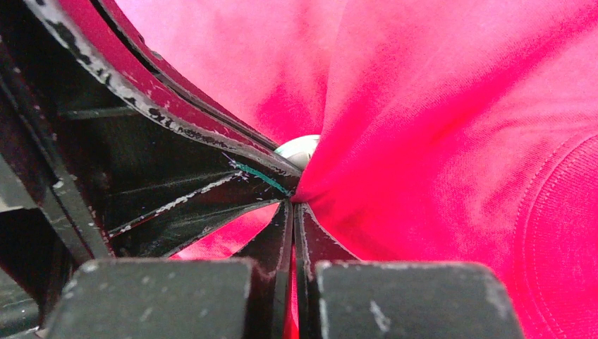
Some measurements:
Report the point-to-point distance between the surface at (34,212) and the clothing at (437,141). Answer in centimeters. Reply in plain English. They're about 15 cm apart.
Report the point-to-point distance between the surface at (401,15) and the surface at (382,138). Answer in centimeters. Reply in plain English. Around 6 cm.
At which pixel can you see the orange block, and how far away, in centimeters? I can't find the orange block in this picture.
